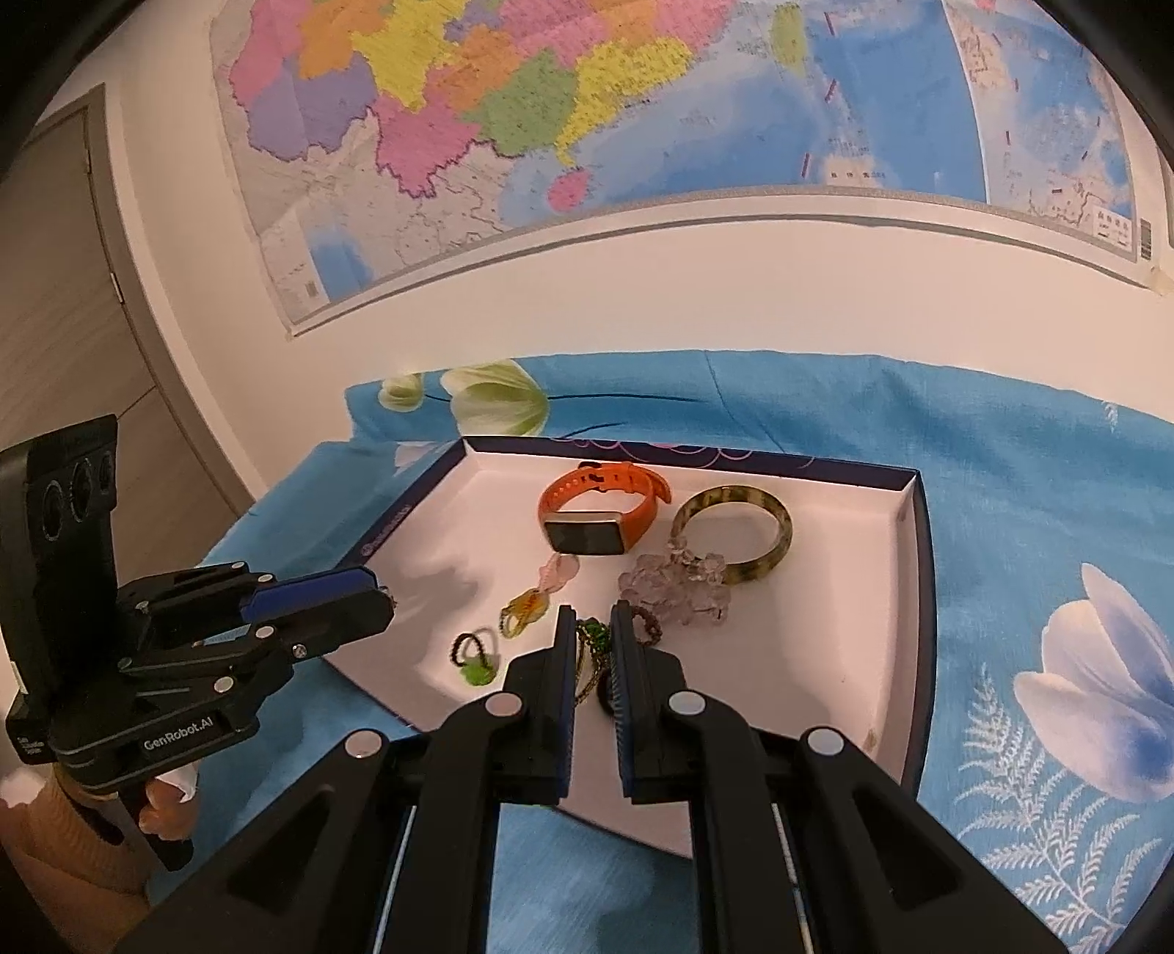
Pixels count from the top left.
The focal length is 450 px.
Q1. Measure the width of the orange watch from the image. Report lengths in cm.
A1. 6.7 centimeters

Q2. Need depth of the map from the camera. Report lengths in cm.
A2. 23.2 centimeters

Q3. Distance of the orange watch from the lens? Report lengths in cm.
A3. 22.8 centimeters

Q4. Any idea how far the orange watch near (572,531) is from the map near (552,140)? Report lengths in cm.
A4. 26.4 centimeters

